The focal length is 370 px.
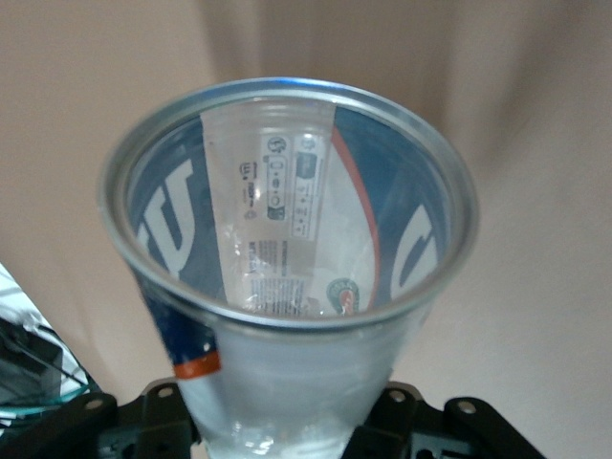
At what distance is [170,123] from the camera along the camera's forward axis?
0.373ft

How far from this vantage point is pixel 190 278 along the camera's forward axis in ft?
0.43

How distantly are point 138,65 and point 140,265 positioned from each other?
12.8 centimetres

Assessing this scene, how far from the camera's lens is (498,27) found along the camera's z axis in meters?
0.13

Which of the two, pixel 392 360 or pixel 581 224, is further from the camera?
pixel 581 224

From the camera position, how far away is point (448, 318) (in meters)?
0.22

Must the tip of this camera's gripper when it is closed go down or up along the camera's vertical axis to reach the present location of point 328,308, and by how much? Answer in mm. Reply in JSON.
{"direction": "up", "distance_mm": 30}

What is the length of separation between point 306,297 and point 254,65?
101 millimetres

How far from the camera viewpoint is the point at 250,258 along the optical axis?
0.15m

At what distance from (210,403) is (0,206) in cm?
26.5

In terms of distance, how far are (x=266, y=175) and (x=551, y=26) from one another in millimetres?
107

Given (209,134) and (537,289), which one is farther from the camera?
(537,289)

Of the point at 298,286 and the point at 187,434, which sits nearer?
the point at 187,434

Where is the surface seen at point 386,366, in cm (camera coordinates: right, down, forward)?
(2.0, 3.4, 9.4)

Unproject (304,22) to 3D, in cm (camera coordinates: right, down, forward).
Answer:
(-0.2, -8.0, 14.0)

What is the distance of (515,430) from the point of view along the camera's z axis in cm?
9.6

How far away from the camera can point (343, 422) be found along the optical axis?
0.299 feet

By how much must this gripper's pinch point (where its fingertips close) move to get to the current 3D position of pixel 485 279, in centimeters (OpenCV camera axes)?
(10.5, -3.8, 3.3)

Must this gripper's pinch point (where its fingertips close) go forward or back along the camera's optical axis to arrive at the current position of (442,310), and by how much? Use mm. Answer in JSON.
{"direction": "forward", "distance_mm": 56}

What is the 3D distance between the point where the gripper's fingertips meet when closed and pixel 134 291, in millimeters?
181

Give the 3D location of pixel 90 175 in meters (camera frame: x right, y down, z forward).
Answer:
(-0.132, -0.035, 0.222)

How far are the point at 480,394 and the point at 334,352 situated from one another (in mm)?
242

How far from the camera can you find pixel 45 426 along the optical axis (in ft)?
0.32

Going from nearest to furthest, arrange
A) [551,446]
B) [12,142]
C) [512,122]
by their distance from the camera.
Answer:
[512,122] < [12,142] < [551,446]

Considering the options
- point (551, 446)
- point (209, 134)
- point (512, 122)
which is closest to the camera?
point (209, 134)

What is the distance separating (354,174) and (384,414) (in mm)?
75

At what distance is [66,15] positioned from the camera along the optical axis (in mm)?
162
